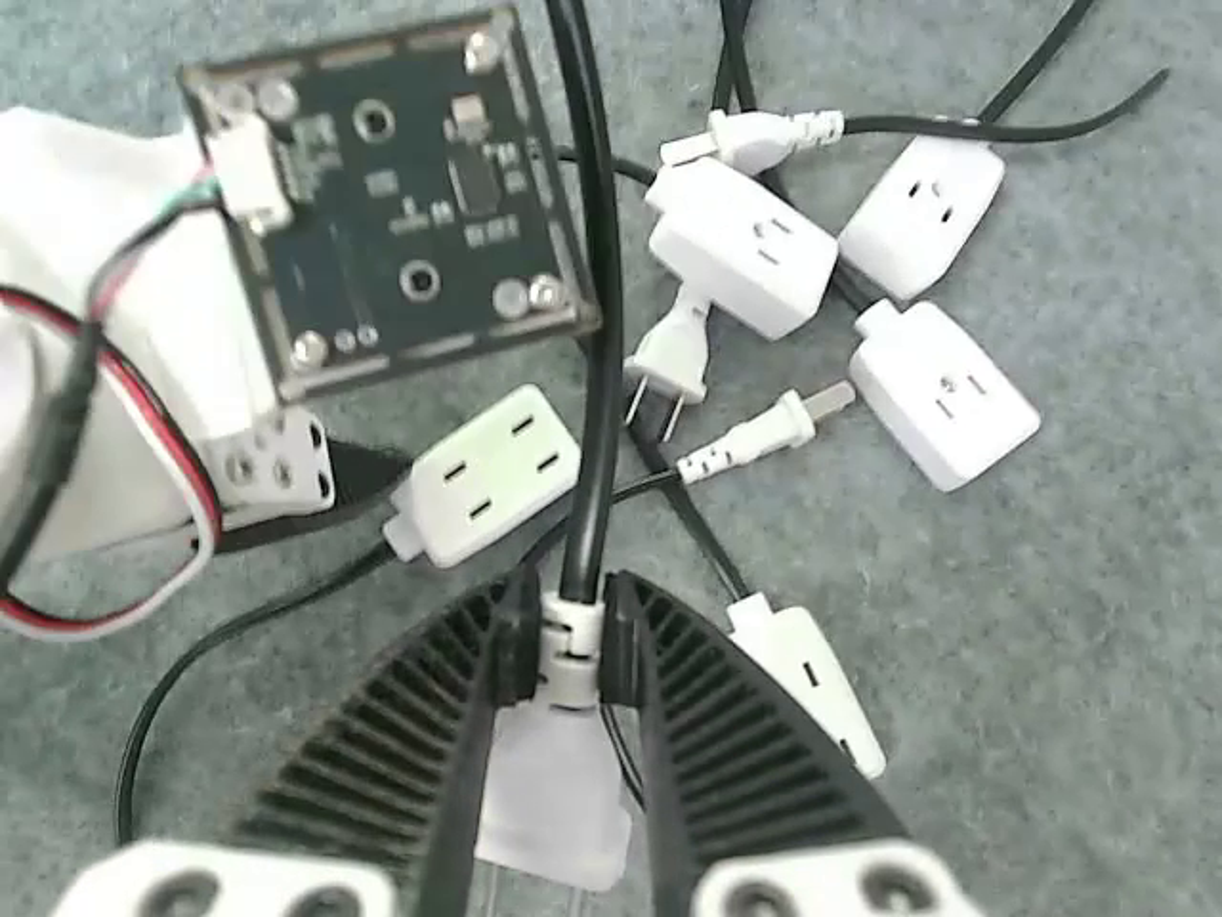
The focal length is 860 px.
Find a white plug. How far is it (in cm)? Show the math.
Pixel: (936, 390)
Edges: (871, 309), (996, 461)
Apparent size = sqrt((996 - 871)^2 + (461 - 309)^2) = 197 px
Real size: about 5.6 cm
Depth = focal length * real size / apparent size = 860 * 5.6 / 197 = 24.4 cm
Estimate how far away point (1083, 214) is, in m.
0.279
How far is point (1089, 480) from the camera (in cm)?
27.0
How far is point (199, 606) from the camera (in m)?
0.238
